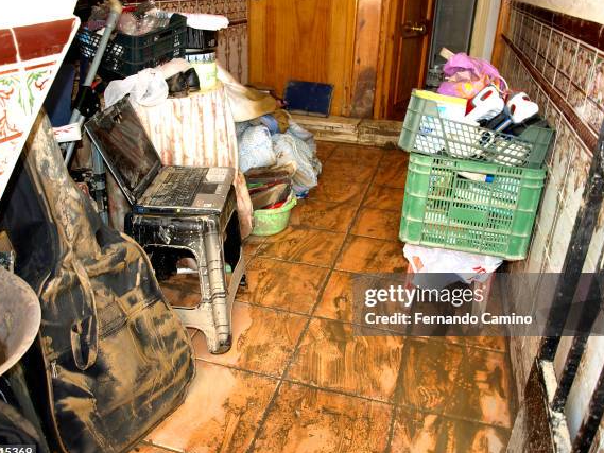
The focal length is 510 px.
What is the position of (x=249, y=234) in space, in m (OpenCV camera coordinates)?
(-0.28, 0.05, 2.75)

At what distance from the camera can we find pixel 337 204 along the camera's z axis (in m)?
3.14

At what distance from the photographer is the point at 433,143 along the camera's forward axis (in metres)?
1.71

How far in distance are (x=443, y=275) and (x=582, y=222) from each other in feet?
3.20

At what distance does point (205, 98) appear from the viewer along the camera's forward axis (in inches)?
84.0

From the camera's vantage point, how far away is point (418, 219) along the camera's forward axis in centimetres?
179

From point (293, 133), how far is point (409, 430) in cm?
222

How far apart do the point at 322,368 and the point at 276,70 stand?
3.33m

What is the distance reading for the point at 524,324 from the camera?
1.78 m

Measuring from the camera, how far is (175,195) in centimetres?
185

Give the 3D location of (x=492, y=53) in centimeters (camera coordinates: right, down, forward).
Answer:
(157, -143, 421)

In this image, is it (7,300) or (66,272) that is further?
(66,272)

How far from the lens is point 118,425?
1.43 metres

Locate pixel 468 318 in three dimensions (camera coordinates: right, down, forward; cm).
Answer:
(70, 39, 213)

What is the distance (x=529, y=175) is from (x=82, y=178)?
1.60 meters

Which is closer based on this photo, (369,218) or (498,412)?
(498,412)

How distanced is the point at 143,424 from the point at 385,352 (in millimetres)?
897

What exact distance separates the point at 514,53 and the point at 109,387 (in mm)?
2851

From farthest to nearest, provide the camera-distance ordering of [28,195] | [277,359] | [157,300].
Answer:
[277,359], [157,300], [28,195]

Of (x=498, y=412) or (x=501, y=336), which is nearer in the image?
(x=498, y=412)

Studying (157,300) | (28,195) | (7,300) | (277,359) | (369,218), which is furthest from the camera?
(369,218)

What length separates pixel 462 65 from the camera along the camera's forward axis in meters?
1.89

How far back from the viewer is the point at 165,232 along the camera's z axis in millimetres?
1741
